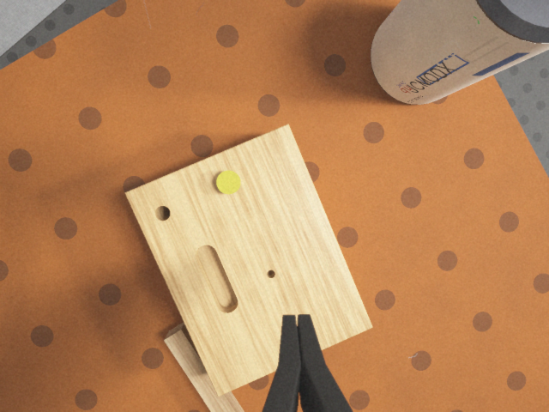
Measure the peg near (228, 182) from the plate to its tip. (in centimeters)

0.7

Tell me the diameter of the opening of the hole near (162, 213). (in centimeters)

0.9

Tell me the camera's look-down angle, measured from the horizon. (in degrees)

85

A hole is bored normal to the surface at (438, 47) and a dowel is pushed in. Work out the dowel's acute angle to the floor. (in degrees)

0

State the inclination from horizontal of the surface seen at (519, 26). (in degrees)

45

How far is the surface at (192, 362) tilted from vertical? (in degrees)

90

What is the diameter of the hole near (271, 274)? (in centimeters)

0.5

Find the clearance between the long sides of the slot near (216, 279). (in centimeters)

1.2

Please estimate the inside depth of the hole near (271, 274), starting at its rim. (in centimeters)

0.8

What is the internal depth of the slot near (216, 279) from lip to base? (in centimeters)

1.1

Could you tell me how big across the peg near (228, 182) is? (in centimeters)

1.3

